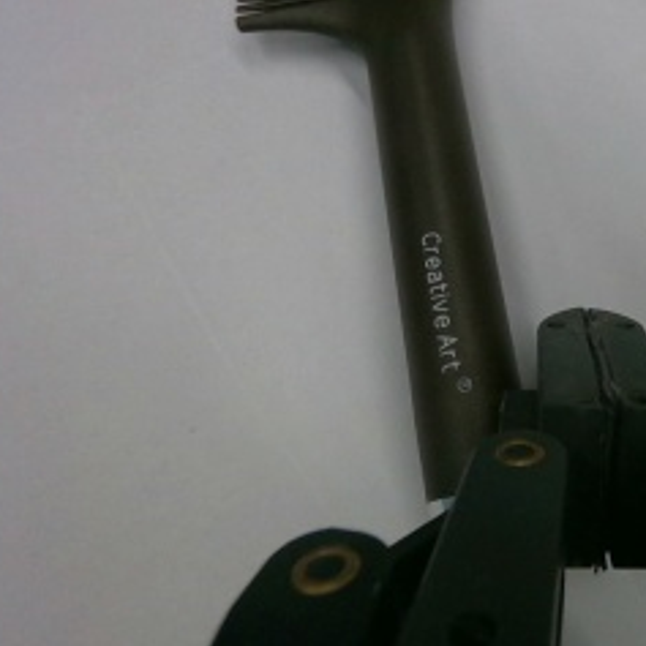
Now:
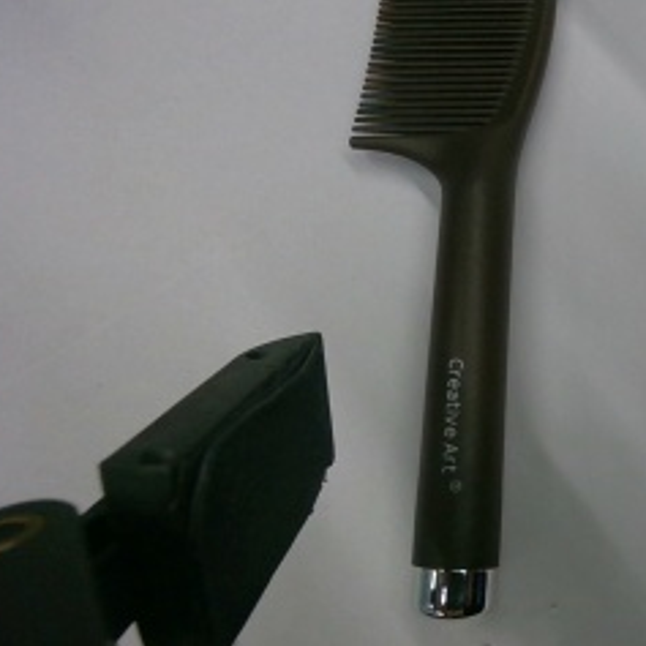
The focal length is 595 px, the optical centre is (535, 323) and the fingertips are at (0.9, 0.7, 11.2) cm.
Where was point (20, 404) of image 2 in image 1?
out of view
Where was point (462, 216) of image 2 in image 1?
[398, 73]
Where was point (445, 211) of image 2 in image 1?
[375, 81]
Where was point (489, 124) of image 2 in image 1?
out of view
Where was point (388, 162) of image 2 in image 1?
[289, 45]
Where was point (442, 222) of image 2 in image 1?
[375, 97]
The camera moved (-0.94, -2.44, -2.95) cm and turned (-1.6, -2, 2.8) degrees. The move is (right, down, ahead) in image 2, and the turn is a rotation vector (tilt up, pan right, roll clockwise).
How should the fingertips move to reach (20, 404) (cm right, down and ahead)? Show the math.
In image 1: out of view, so can't triangulate
Depth ≈ 14.5 cm
Right of the camera ≈ -12.7 cm
Down from the camera ≈ 2.0 cm
From the fingertips = (right, down, depth) - fingertips = (-12.7, 2.0, 14.5) - (0.9, 0.7, 11.2) = (-13.6, 1.3, 3.3) cm
Between the fingers? no
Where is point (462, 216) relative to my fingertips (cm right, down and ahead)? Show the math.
In image 1: (398, 73)
Lens distortion: small
Corrected for the turn = (398, 73) rotated by (1.6, 2, -2.8) degrees = (406, 62)
Parallax in y = 62 - 216 = -154 px
Pixels from centre = 62 - 323 = -261 px
Depth = (focal length × move down - pixels from centre × move ahead) / parallax = (595 × (-2.44) - (-261) × (-2.95)) / (-154) = (-1451.8 - 769.95) / (-154) = -2221.75 / (-154) = 14.4 cm
Right of the camera = (x - centre x) × depth / focal length = (462 - 535) × 14.4 / 595 = -1.8 cm
Down from the camera = (y - centre y) × depth / focal length = (216 - 323) × 14.4 / 595 = -2.6 cm
From the fingertips = (right, down, depth) - fingertips = (-1.8, -2.6, 14.4) - (0.9, 0.7, 11.2) = (-2.7, -3.3, 3.2) cm
Between the fingers? no
